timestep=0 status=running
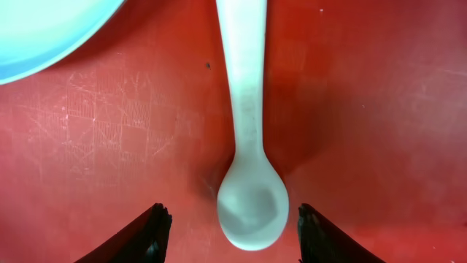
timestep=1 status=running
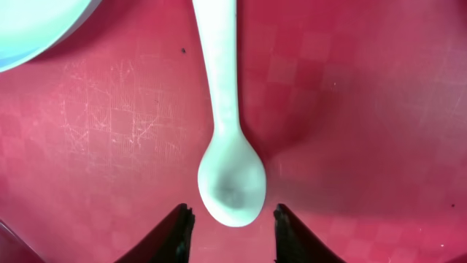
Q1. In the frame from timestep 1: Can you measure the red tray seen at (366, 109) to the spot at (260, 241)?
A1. Approximately 9.1 cm

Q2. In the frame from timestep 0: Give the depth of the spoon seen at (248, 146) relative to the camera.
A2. Approximately 10.7 cm

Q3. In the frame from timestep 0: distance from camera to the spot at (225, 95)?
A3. Approximately 10.4 cm

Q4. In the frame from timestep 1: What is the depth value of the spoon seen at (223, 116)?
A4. Approximately 11.1 cm

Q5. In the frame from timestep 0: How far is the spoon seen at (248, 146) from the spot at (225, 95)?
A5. Approximately 2.5 cm

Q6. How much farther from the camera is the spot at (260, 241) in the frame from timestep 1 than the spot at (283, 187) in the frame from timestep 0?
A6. 2.2 cm

